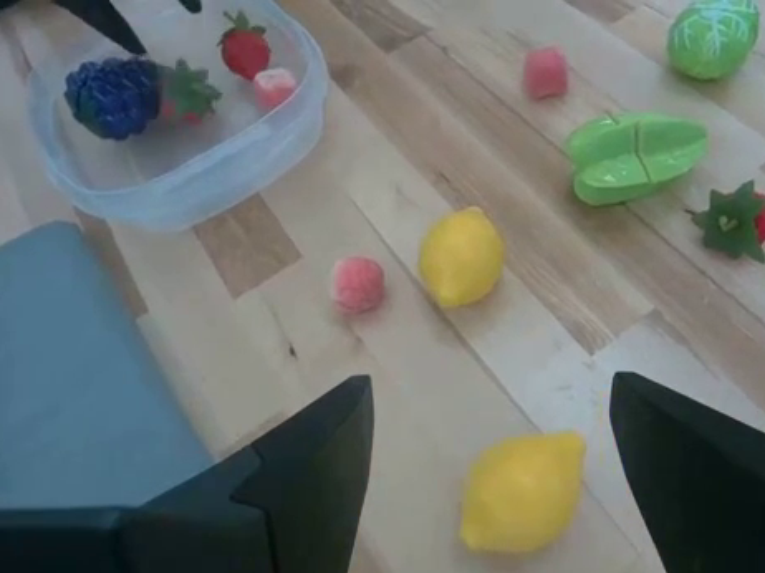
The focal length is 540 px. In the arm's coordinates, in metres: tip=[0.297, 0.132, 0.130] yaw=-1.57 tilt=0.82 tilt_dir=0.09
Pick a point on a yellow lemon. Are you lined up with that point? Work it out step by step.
Yellow lemon: at (524, 481)
Going straight down, the gripper lands at: (498, 476)
Error right in the image ≈ 0.010 m
Error up in the image ≈ -0.001 m
Image right, in the arm's axes = (cos(yaw), sin(yaw)) = (cos(-1.57), sin(-1.57)) = (0.001, -1.000)
Image up, in the arm's axes = (-sin(yaw), cos(yaw)) = (1.000, 0.001)
Move = error right × image right + error up × image up = 0.010 × (0.001, -1.000) + (-0.001) × (1.000, 0.001) = (-0.001, -0.010) m
Goal = tip + move = (0.297, 0.132) + (-0.001, -0.010) = (0.296, 0.122) m
Distance to move = √((-0.001)² + (-0.010)²) = 0.010 m
Lined up (within 0.02 m)? 0.010 < 0.02, so yes
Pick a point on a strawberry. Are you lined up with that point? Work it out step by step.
Strawberry: at (244, 43)
Going straight down, the gripper lands at: (498, 476)
Error right in the image ≈ -0.157 m
Error up in the image ≈ 0.280 m
Image right, in the arm's axes = (cos(yaw), sin(yaw)) = (cos(-1.57), sin(-1.57)) = (0.001, -1.000)
Image up, in the arm's axes = (-sin(yaw), cos(yaw)) = (1.000, 0.001)
Move = error right × image right + error up × image up = -0.157 × (0.001, -1.000) + 0.280 × (1.000, 0.001) = (0.280, 0.157) m
Goal = tip + move = (0.297, 0.132) + (0.280, 0.157) = (0.577, 0.289) m
Distance to move = √(0.280² + 0.157²) = 0.321 m
Lined up (within 0.02 m)? 0.321 ≥ 0.02, so no
